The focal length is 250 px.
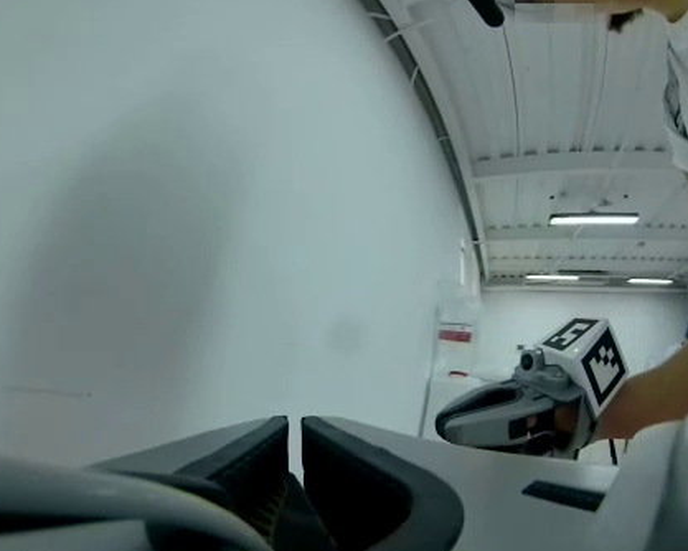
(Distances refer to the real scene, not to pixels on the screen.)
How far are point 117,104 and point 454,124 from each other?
2.20m

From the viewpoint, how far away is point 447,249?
1.96 metres

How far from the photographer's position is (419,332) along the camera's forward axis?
1.22m

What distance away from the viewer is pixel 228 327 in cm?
34.8

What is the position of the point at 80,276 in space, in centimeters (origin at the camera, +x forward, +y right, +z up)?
(17.9, -28.3, 0.5)

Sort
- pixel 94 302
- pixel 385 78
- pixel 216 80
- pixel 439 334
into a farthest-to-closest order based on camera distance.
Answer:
1. pixel 439 334
2. pixel 385 78
3. pixel 216 80
4. pixel 94 302

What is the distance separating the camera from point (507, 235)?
396.9cm

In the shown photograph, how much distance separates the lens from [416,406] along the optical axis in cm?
122.1

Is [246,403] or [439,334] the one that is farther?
[439,334]

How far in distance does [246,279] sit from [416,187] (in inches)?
45.07

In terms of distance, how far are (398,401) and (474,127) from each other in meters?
2.35

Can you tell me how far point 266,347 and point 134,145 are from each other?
14.67 inches

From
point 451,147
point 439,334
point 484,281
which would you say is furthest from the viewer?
point 484,281

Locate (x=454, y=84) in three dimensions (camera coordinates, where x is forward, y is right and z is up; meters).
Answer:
(1.640, 0.885, 1.437)

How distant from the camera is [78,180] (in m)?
0.18

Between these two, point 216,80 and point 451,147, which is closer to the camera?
point 216,80

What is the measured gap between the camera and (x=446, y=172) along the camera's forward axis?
225.3 centimetres

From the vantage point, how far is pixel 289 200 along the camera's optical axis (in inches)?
18.89

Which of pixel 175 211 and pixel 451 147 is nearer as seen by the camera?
pixel 175 211

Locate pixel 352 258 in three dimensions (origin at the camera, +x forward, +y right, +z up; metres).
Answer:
(0.675, 0.023, 0.047)

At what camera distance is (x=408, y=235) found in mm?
1095

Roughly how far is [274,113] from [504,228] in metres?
4.55

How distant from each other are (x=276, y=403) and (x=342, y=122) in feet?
2.46
